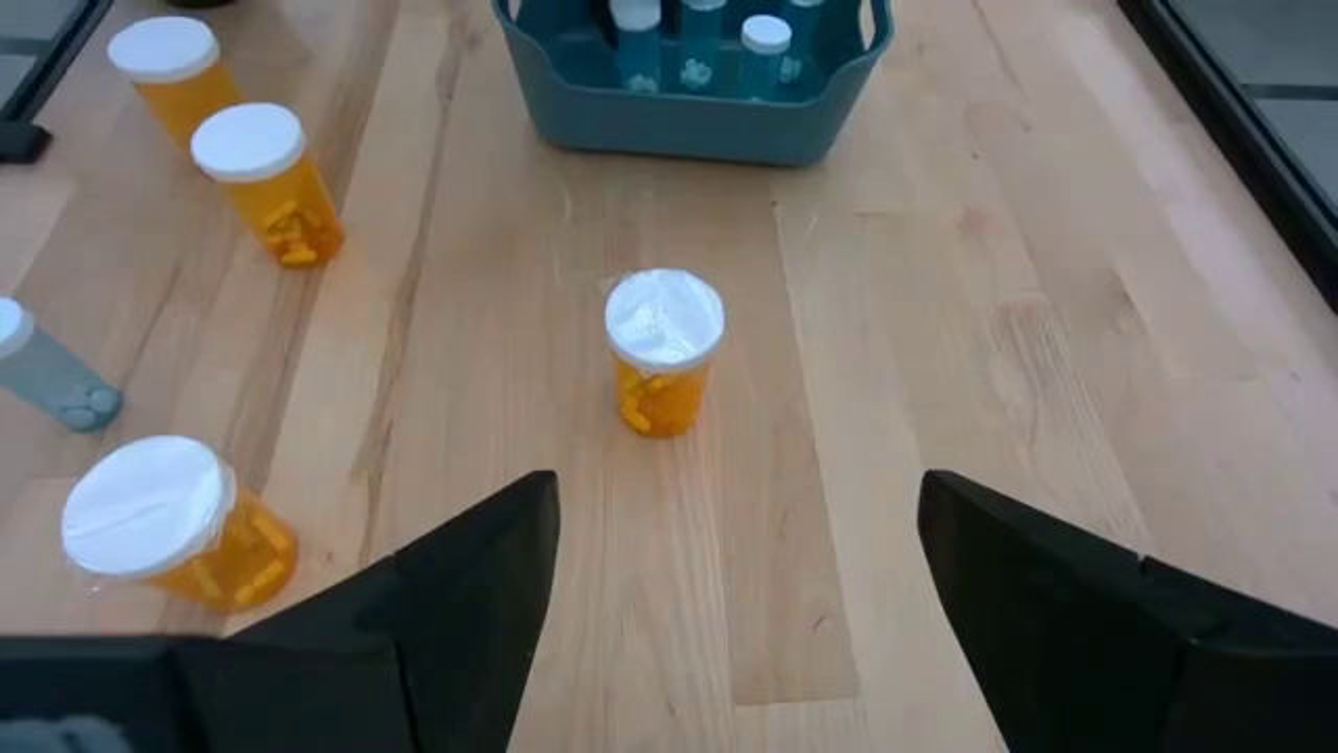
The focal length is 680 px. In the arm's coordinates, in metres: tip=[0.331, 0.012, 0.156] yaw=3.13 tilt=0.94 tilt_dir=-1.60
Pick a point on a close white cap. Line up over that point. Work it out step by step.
Close white cap: pixel (151, 500)
Where the gripper would land: (684, 677)
Gap right in the picture: about -0.166 m
Gap up in the picture: about 0.035 m
Picture right, in the arm's axes = (cos(yaw), sin(yaw)) = (cos(3.13), sin(3.13)) = (-1.000, 0.012)
Picture up, in the arm's axes = (-sin(yaw), cos(yaw)) = (-0.012, -1.000)
Move = gap right * picture right + gap up * picture up = -0.166 * (-1.000, 0.012) + 0.035 * (-0.012, -1.000) = (0.166, -0.037) m
Target = tip + move = (0.331, 0.012) + (0.166, -0.037) = (0.497, -0.025) m
Length of the move = sqrt(0.166^2 + (-0.037)^2) = 0.170 m
Lined up before moving (within 0.02 m)? 0.170 >= 0.02, so no
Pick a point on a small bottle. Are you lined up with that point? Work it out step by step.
Small bottle: pixel (49, 377)
Where the gripper would land: (684, 677)
Gap right in the picture: about -0.249 m
Gap up in the picture: about 0.096 m
Picture right, in the arm's axes = (cos(yaw), sin(yaw)) = (cos(3.13), sin(3.13)) = (-1.000, 0.012)
Picture up, in the arm's axes = (-sin(yaw), cos(yaw)) = (-0.012, -1.000)
Move = gap right * picture right + gap up * picture up = -0.249 * (-1.000, 0.012) + 0.096 * (-0.012, -1.000) = (0.248, -0.099) m
Target = tip + move = (0.331, 0.012) + (0.248, -0.099) = (0.579, -0.087) m
Length of the move = sqrt(0.248^2 + (-0.099)^2) = 0.267 m
Lined up (within 0.02 m)? 0.267 >= 0.02, so no
